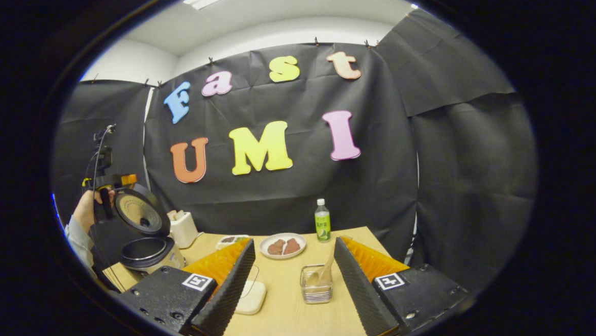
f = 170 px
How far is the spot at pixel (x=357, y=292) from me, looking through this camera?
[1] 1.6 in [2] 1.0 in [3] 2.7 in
[3]

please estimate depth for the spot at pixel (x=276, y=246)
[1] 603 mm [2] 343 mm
[1]

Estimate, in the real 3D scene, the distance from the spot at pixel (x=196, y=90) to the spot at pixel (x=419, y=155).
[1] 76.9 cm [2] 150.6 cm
[2]

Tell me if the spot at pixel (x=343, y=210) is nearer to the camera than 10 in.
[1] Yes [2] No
[2]

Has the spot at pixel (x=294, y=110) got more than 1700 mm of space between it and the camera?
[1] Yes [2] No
[2]

